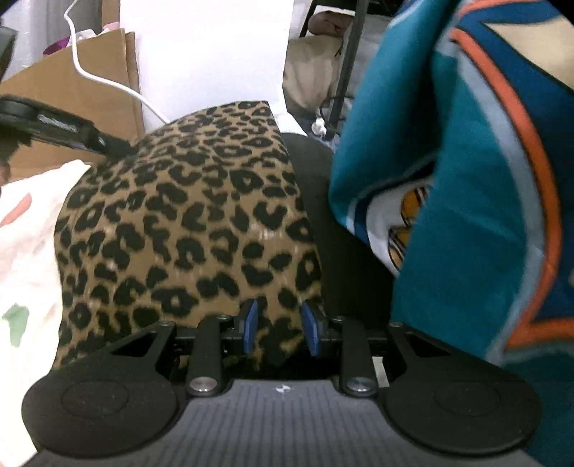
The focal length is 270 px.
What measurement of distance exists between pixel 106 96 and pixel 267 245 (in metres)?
0.35

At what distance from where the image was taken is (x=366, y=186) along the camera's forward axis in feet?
0.69

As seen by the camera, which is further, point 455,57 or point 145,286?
point 145,286

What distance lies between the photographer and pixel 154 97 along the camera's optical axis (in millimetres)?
306

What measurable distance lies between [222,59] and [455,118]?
0.31m

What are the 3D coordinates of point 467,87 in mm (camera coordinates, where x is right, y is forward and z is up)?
(73, 75, 63)

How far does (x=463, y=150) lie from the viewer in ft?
0.29

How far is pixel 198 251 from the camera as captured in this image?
0.17 metres

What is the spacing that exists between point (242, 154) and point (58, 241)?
18.0cm

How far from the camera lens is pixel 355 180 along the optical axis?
210 millimetres

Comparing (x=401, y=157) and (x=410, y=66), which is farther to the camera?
(x=401, y=157)

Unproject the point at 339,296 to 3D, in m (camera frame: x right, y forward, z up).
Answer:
(0.038, 0.187, -0.037)

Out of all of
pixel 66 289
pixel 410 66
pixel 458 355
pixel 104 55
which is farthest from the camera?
pixel 104 55

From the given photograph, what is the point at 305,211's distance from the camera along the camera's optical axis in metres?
0.22

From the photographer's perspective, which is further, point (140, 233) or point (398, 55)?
point (140, 233)

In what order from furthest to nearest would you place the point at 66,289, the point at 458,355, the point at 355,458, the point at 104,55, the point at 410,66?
the point at 104,55 > the point at 66,289 > the point at 410,66 > the point at 458,355 > the point at 355,458

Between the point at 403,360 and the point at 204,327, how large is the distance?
0.07m

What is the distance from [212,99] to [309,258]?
0.28m

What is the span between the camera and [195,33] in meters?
0.25

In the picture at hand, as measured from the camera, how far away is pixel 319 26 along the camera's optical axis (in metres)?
0.53

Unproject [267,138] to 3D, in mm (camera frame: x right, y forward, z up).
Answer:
(-19, 266, 111)

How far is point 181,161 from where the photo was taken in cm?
21.0

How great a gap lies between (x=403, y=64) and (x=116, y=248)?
0.22 metres
